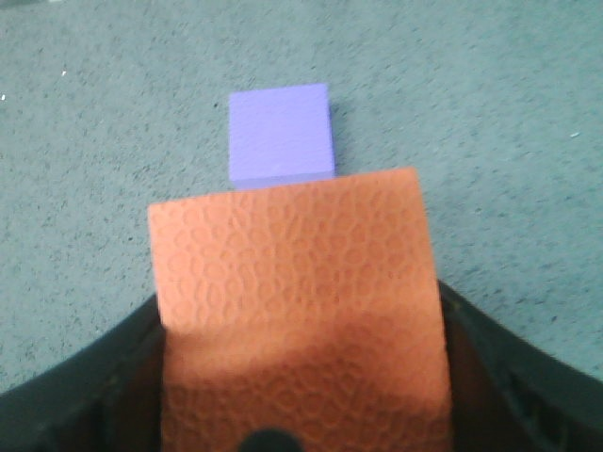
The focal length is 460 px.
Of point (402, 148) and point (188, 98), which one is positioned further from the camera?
point (188, 98)

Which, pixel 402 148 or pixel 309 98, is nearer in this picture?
pixel 309 98

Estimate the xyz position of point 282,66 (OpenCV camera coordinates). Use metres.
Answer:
(-0.016, -0.107, 0.358)

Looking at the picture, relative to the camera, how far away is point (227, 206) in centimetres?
9.9

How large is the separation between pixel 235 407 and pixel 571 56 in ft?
1.150

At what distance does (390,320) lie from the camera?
0.096 metres

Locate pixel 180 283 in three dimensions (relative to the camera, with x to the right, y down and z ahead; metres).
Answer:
(-0.025, 0.016, 0.096)

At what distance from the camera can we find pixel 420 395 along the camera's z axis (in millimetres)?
94

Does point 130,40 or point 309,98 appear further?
point 130,40

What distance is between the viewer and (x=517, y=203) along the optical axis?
0.984ft

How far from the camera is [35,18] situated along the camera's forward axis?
40.7 centimetres

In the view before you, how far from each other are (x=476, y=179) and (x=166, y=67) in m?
0.251

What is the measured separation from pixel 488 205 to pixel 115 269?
25.2 cm

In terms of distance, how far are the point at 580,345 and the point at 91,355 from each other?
0.274 m

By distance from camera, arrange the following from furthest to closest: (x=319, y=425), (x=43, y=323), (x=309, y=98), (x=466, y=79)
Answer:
(x=466, y=79)
(x=43, y=323)
(x=309, y=98)
(x=319, y=425)

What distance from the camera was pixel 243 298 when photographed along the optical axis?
0.096 metres

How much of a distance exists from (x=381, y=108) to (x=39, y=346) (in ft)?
0.921

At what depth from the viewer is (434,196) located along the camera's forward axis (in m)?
0.308

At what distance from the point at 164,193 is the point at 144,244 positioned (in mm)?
39

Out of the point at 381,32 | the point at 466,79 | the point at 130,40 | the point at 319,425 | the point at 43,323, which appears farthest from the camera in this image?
the point at 130,40

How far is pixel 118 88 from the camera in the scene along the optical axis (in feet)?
1.211

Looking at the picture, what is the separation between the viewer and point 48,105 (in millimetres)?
370

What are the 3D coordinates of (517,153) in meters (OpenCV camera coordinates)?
(0.144, -0.034, 0.312)
